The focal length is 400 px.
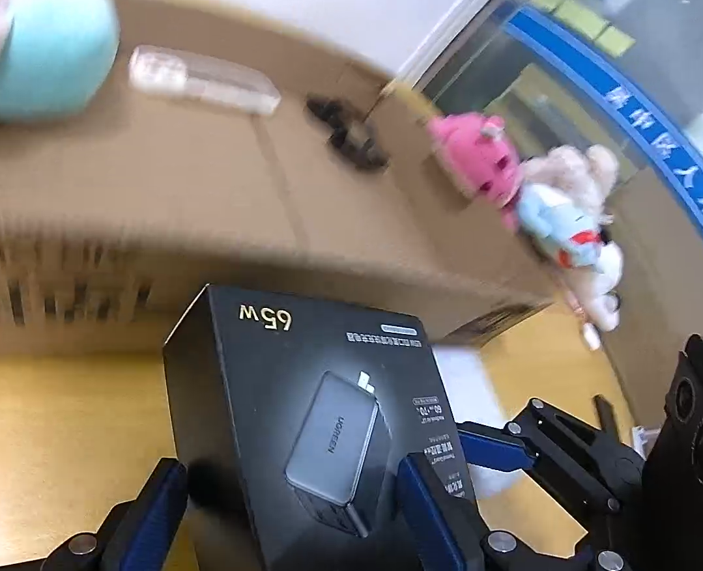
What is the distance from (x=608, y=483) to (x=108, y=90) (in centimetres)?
42.5

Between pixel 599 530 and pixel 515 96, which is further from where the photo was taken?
pixel 515 96

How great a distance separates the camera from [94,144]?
22.0 centimetres

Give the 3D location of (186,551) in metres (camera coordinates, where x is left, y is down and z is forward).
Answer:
(0.063, 0.104, 0.123)

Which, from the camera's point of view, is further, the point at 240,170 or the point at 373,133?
the point at 373,133

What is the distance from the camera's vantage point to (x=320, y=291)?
0.546 ft

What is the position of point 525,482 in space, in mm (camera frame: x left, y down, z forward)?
(-149, 152, 279)

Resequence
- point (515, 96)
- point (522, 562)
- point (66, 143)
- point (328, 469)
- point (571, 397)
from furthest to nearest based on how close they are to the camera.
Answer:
point (515, 96) > point (571, 397) > point (66, 143) > point (328, 469) > point (522, 562)

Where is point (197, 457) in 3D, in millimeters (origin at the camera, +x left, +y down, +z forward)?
(48, 54, 111)

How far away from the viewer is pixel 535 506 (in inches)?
10.70

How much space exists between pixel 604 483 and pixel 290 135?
1.230 ft

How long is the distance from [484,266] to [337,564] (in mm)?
318

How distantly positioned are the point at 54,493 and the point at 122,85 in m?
0.321

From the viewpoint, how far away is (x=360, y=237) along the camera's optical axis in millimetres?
330

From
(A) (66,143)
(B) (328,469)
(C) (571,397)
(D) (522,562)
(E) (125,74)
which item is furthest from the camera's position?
(C) (571,397)

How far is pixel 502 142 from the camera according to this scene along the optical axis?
1.819 feet

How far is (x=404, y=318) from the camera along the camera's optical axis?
0.560ft

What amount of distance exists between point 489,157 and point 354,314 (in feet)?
1.654

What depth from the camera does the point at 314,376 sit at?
0.124 m

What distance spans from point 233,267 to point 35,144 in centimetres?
19.4

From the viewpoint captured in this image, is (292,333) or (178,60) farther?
(178,60)

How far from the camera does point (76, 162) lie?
0.666 feet

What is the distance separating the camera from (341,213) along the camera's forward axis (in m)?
0.337
